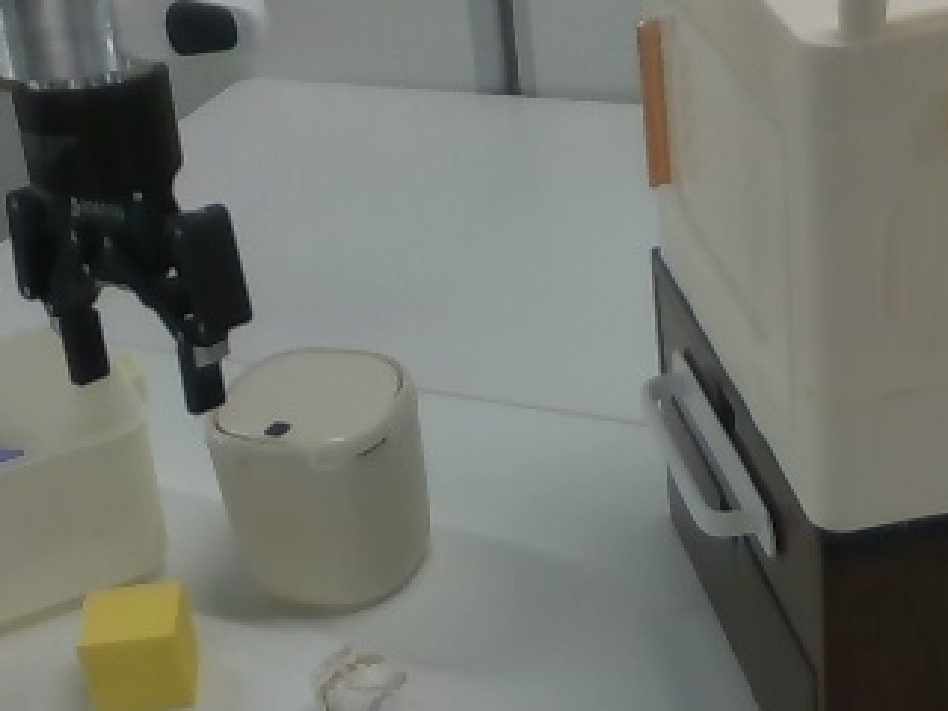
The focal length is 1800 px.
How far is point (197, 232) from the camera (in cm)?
84.1
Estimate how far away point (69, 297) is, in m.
0.923
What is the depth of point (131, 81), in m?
0.877
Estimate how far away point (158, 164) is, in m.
0.856
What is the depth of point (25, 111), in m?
0.843
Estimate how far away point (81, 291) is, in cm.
94.1
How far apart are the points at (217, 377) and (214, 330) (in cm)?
3.7
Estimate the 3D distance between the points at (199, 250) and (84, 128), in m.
0.077
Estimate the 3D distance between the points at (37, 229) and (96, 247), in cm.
4.9
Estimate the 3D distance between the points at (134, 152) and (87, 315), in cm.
12.5
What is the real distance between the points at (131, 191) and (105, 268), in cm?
5.1
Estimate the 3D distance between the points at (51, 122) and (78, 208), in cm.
6.1
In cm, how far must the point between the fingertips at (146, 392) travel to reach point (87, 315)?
5.6
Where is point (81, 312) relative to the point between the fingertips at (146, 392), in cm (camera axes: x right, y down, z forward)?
-3.6, -4.3, 1.4
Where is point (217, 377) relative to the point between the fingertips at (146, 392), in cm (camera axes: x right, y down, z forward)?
4.2, -0.5, -4.1
